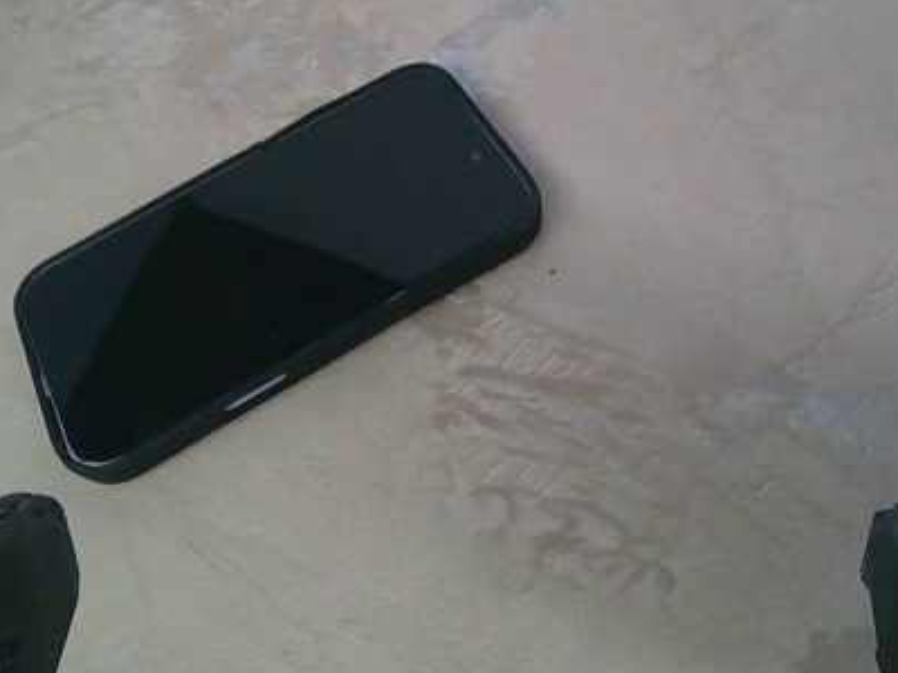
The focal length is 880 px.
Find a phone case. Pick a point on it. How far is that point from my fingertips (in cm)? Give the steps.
Where the fingertips would meet: pixel (468, 549), depth ≈ 9.6 cm
Phone case: pixel (515, 238), depth ≈ 25.0 cm
Forward = object depth - fingertip depth = 25.0 - 9.6 = 15.4 cm
Right of the fingertips ≈ 1.4 cm
Down from the fingertips ≈ -3.5 cm
Total distance = sqrt(forward^2 + right^2 + down^2) = sqrt(15.4^2 + 1.4^2 + (-3.5)^2) = 15.9 cm
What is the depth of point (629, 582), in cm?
21.1
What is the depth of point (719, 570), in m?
0.210
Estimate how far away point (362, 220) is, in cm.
25.8
